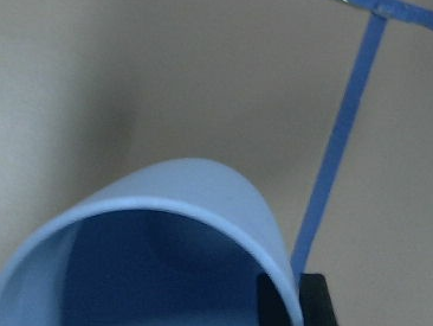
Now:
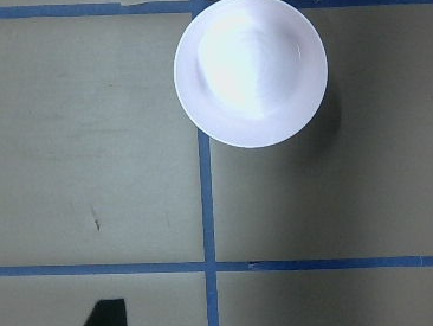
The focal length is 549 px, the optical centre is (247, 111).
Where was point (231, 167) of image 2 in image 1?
out of view
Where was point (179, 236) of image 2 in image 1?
out of view
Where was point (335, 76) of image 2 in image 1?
out of view
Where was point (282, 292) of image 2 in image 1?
out of view
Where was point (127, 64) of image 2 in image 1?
out of view
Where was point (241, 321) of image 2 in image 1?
out of view
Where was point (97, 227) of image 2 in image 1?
out of view
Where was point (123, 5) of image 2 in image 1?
out of view
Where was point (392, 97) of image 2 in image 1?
out of view
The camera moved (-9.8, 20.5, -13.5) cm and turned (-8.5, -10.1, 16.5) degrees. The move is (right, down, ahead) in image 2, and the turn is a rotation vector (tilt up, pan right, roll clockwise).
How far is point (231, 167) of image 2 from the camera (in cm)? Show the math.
Match in image 1: out of view, so can't triangulate
Depth by eye ≈ 48.9 cm
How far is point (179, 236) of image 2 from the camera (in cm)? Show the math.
Match in image 1: out of view, so can't triangulate
Depth by eye ≈ 50.5 cm
